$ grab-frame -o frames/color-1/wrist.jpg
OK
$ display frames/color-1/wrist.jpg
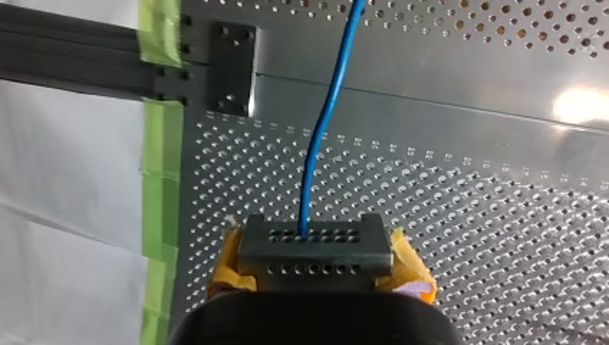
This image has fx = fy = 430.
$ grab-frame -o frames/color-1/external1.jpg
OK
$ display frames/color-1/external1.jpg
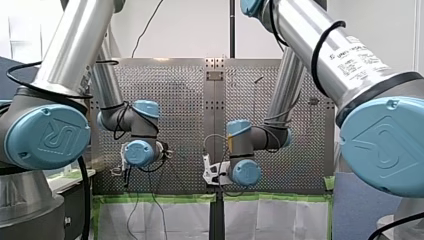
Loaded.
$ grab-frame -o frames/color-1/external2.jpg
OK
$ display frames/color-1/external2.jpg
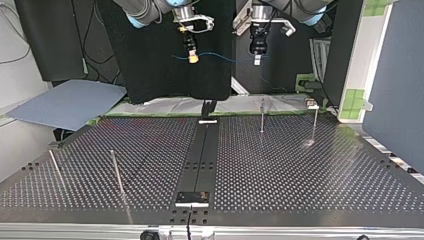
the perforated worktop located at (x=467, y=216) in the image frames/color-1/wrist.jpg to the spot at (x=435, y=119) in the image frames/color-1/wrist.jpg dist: 11.6 cm
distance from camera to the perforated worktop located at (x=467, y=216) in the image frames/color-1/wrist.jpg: 48.9 cm
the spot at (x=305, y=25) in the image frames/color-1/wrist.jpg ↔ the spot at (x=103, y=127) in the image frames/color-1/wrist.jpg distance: 28.6 cm
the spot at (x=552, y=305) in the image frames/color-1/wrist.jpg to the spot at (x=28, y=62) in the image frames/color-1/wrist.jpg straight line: 70.3 cm
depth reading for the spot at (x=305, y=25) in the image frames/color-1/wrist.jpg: 46.6 cm
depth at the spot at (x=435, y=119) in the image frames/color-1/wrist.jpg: 46.7 cm
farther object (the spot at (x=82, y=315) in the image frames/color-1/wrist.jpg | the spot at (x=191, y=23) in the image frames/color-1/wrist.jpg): The spot at (x=82, y=315) in the image frames/color-1/wrist.jpg
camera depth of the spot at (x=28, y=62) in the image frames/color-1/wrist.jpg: 55.1 cm
